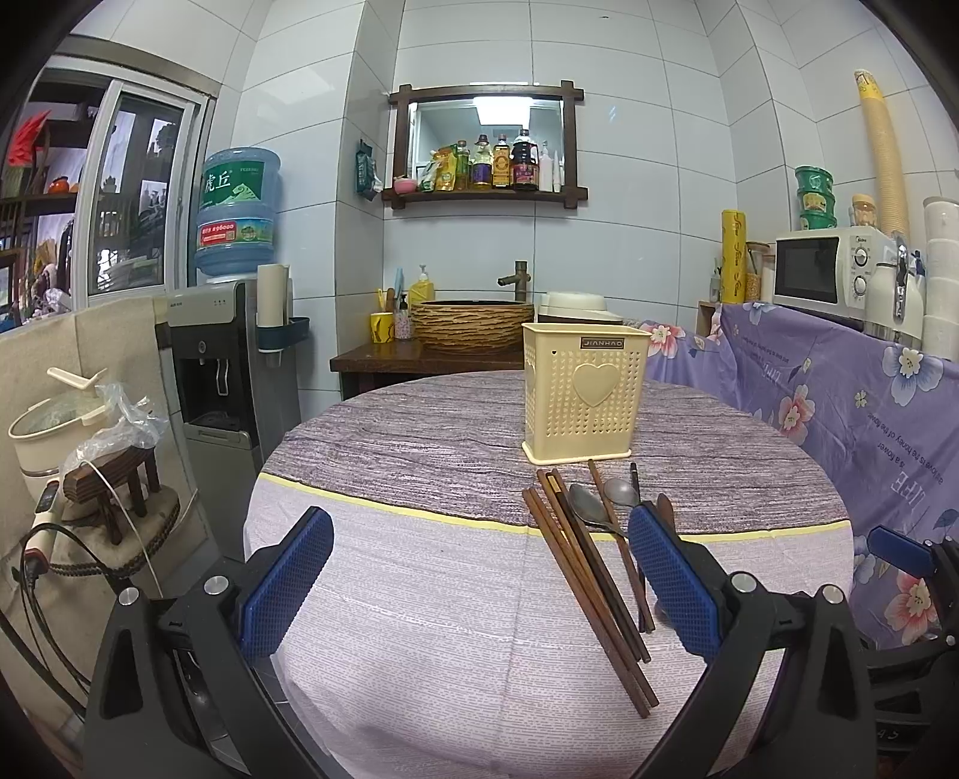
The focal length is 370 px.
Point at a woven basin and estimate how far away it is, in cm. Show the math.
Location: (448, 325)
Opposite edges: (471, 352), (472, 301)
Apparent span = sqrt((472 - 471)^2 + (352 - 301)^2) = 51 px
True span: about 14.3 cm
Depth = focal length * true span / apparent span = 370 * 14.3 / 51 = 103.7 cm
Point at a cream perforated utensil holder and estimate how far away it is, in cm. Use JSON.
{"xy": [584, 371], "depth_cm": 38.5}
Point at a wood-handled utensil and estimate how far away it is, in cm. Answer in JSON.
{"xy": [637, 585], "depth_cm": 22.7}
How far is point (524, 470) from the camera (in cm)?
40.3
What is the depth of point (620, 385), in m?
0.40
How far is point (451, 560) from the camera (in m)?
0.26
